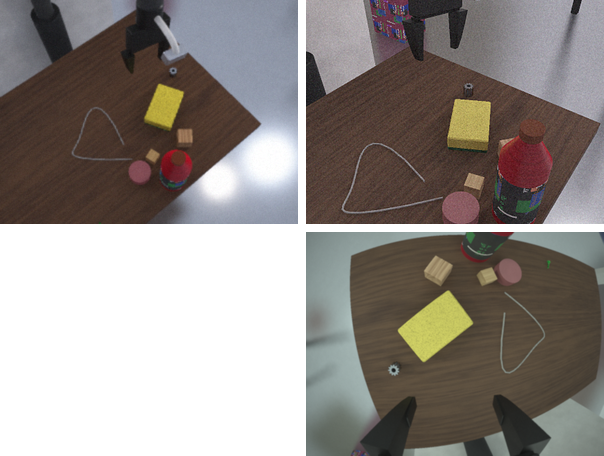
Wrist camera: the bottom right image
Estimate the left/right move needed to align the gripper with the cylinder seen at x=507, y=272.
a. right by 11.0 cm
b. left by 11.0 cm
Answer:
a.
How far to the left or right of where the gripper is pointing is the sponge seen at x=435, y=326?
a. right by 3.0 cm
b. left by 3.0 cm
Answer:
b.
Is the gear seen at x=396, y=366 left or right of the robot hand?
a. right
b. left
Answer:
b.
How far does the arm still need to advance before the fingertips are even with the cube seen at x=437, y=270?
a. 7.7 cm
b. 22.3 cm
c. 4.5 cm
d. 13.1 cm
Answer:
d.
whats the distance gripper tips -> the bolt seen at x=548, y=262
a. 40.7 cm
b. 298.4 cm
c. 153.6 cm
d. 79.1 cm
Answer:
a.
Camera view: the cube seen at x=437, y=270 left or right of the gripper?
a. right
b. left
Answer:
b.
